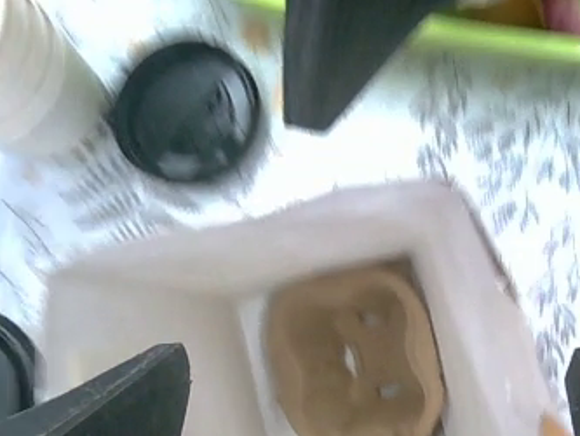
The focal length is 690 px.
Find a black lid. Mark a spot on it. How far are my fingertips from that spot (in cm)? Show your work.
Where the fingertips would meet: at (377, 364), depth ≈ 14.9 cm
Black lid: at (185, 114), depth ≈ 42.7 cm
Forward = object depth - fingertip depth = 42.7 - 14.9 = 27.8 cm
Right of the fingertips ≈ -12.3 cm
Down from the fingertips ≈ -12.3 cm
Total distance = √(forward² + right² + down²) = √(27.8² + (-12.3)² + (-12.3)²) = 32.8 cm
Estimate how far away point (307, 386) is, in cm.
40.3
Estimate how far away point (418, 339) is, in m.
0.365
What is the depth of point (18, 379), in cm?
31.9
